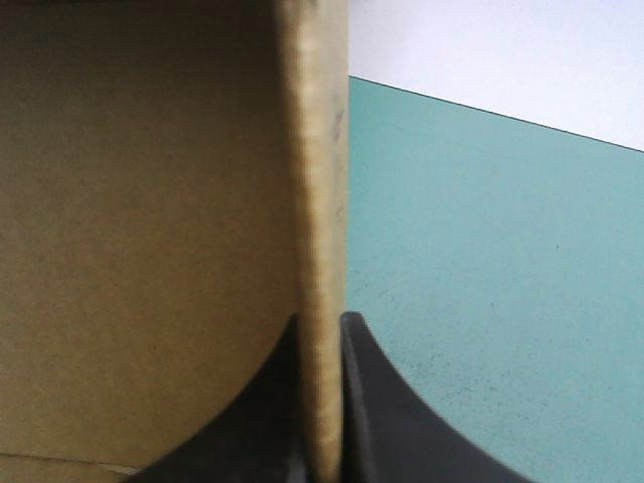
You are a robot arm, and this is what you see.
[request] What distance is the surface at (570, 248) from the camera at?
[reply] ~45.9cm
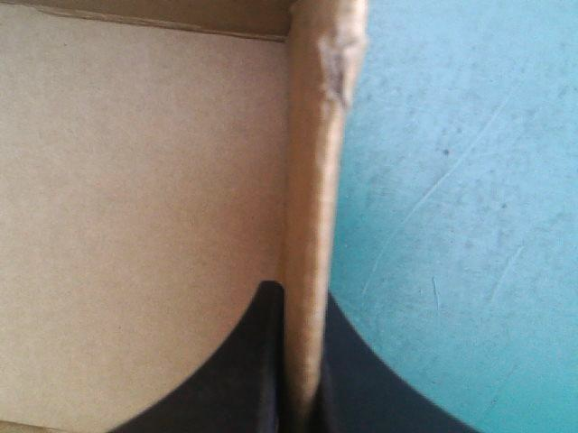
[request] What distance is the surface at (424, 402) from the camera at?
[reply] ~6.8cm
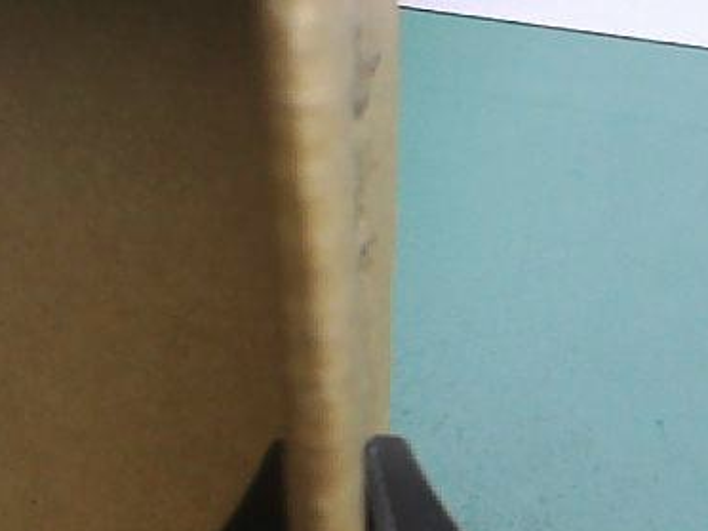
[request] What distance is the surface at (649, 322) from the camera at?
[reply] ~43.1cm
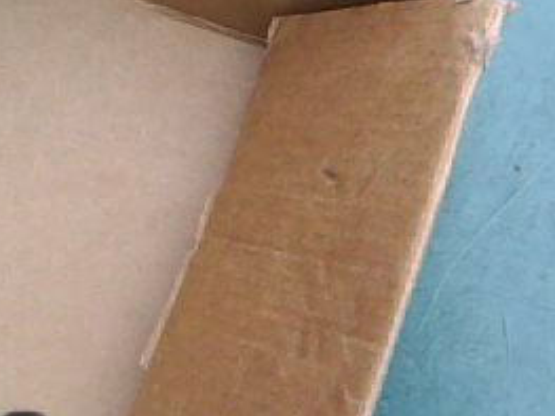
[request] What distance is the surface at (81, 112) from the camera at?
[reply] ~36.3cm
